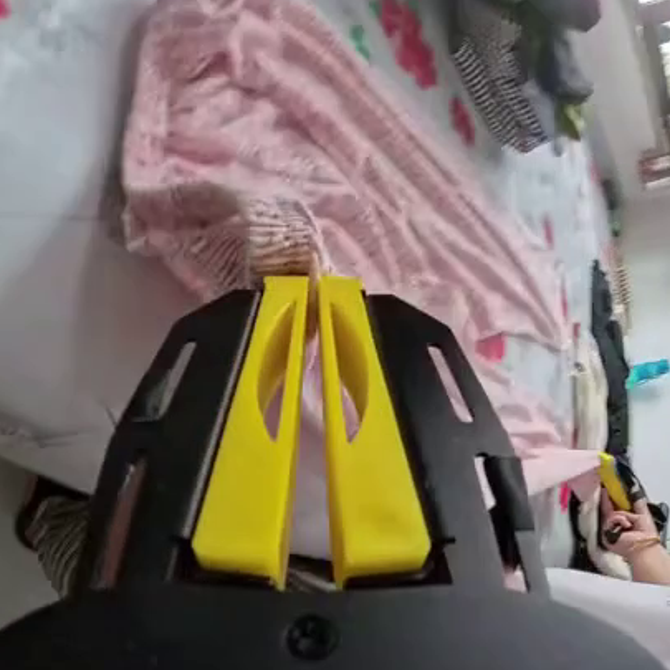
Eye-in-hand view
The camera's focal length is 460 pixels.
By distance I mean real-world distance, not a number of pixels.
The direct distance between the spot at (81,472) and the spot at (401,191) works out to 38.0 cm.
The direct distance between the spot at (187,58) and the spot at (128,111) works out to 5.9 cm.
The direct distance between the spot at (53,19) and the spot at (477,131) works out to 64.5 cm.
